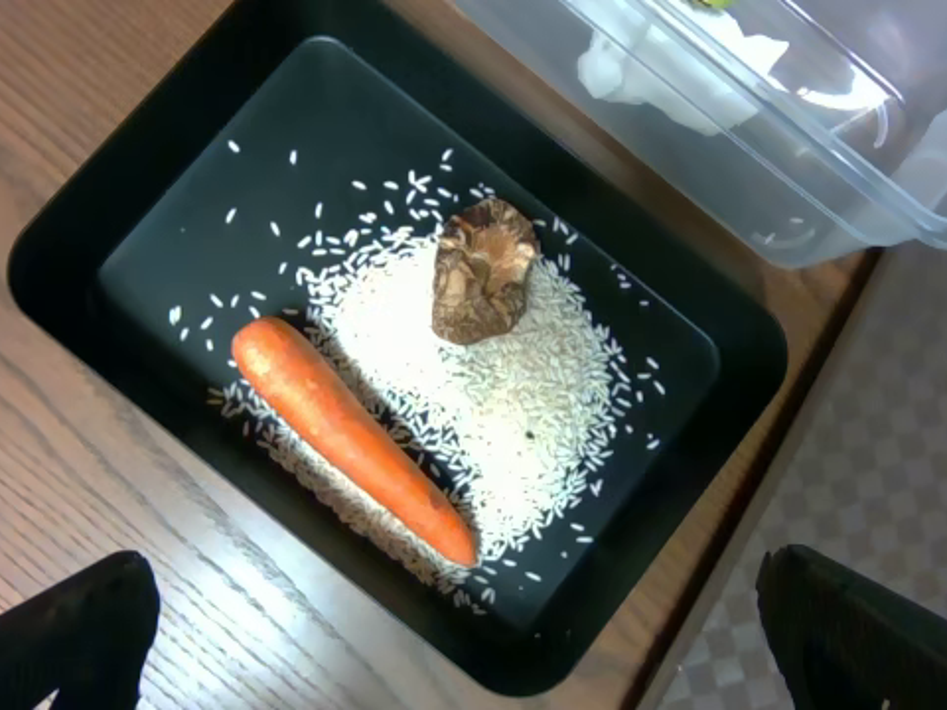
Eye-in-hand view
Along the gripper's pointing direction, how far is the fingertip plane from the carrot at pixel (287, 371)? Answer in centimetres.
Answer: About 15.3 cm.
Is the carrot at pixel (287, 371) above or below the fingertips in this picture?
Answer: Above.
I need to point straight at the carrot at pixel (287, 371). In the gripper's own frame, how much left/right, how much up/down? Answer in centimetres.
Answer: 6.8 cm left / 4.5 cm down.
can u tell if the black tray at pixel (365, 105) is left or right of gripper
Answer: Left.
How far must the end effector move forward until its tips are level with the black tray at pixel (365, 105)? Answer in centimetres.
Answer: About 24.6 cm.
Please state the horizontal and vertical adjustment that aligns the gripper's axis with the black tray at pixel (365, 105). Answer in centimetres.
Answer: 4.3 cm left / 4.6 cm up.
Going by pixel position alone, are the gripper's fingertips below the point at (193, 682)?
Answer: No.
